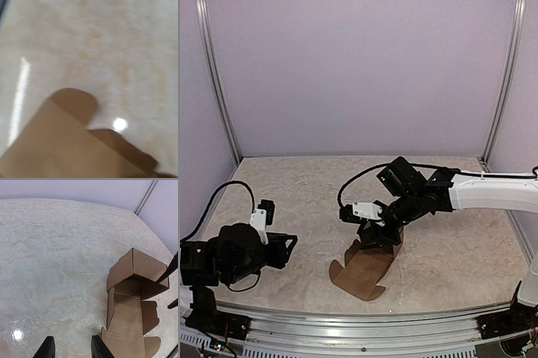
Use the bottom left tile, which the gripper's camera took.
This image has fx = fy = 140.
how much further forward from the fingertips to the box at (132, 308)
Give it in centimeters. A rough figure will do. roughly 18 centimeters
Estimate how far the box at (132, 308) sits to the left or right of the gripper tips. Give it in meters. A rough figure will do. right by 0.15 meters
